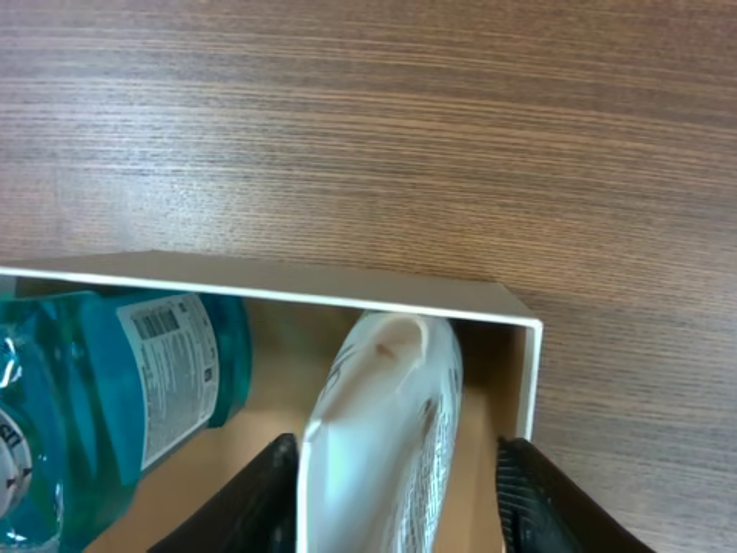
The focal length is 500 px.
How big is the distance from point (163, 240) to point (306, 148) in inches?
3.58

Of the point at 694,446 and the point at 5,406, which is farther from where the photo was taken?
the point at 694,446

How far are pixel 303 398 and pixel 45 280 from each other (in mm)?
133

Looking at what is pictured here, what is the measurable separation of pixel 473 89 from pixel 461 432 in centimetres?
17.5

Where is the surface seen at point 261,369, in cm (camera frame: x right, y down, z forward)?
(-5.6, 4.9, 27.0)

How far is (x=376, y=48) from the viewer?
0.814 feet

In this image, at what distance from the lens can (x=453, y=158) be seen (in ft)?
0.81

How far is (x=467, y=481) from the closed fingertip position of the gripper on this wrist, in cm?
18.6

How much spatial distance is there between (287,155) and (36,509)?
179mm

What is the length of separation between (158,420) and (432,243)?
145mm

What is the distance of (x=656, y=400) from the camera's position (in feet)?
0.80

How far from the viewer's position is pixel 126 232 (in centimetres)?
27.6

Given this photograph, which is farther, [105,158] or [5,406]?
[105,158]

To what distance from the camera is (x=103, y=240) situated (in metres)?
0.28

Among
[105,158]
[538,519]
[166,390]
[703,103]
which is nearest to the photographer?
[538,519]

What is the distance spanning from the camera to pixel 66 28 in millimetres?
270

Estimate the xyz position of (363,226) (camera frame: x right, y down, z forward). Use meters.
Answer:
(-0.002, -0.026, 0.257)

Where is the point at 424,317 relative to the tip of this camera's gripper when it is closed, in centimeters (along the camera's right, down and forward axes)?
(1.0, -2.2, 6.1)

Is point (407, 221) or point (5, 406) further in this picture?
point (407, 221)

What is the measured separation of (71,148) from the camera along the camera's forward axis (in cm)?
27.6

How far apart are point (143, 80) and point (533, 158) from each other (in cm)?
20.4

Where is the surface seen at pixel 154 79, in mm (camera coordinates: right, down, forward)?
(-110, -102, 266)

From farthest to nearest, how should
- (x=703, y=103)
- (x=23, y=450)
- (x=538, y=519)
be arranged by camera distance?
(x=703, y=103), (x=23, y=450), (x=538, y=519)

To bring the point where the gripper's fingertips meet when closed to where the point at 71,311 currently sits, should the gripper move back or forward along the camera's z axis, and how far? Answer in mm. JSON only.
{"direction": "forward", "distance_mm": 61}

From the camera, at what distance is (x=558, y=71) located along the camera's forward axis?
0.24 meters

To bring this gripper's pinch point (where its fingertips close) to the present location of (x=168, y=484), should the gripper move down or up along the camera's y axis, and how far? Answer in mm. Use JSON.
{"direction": "down", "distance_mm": 80}

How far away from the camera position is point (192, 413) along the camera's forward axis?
203 millimetres
